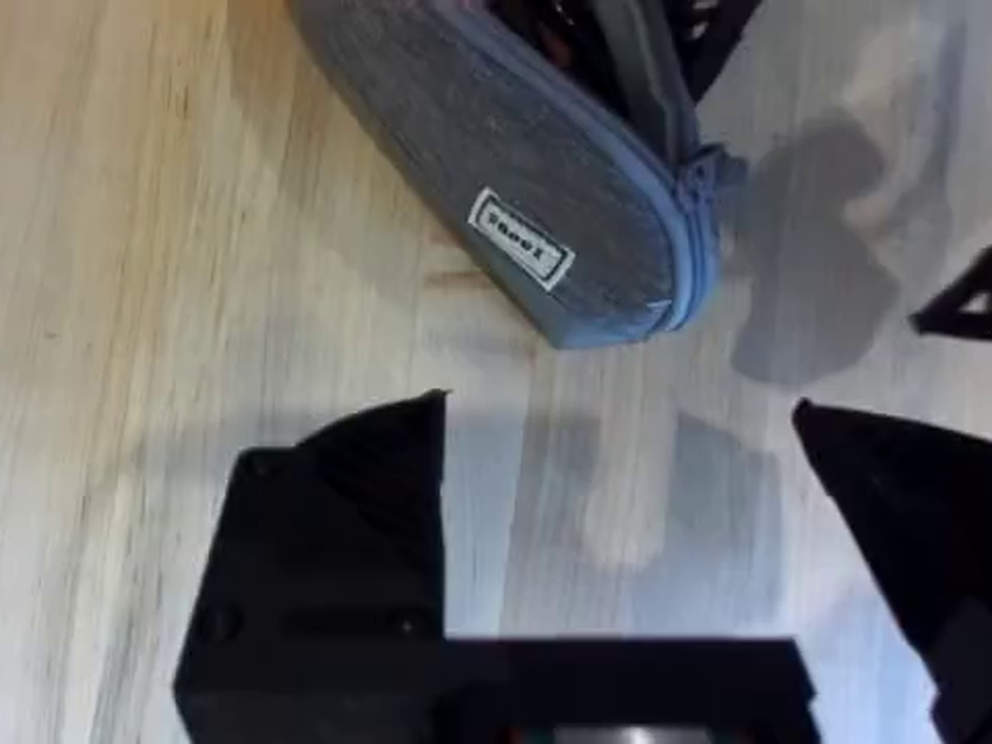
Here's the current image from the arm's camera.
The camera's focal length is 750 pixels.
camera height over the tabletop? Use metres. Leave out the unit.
0.280
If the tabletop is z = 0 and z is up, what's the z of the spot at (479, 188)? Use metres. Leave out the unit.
0.041
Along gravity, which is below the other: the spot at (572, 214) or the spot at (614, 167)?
spot at (572, 214)
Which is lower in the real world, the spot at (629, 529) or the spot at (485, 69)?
spot at (629, 529)
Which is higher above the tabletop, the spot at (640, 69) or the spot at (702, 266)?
spot at (640, 69)
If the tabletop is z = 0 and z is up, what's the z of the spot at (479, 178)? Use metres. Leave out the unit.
0.044
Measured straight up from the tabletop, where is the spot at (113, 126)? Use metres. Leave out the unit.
0.000
